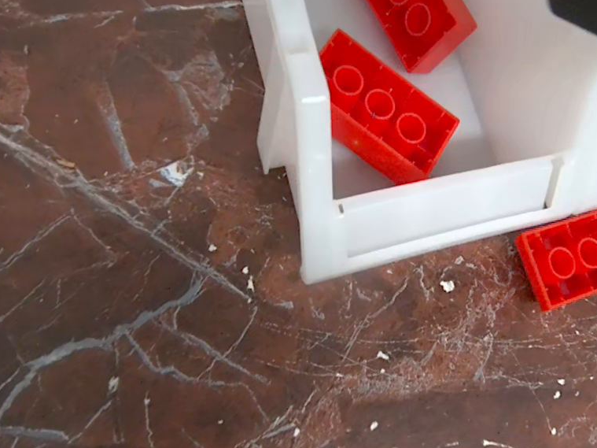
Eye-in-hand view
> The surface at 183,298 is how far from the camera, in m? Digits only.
0.210
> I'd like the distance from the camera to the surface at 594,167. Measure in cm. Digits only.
20.1
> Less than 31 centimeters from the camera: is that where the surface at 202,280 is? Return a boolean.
True
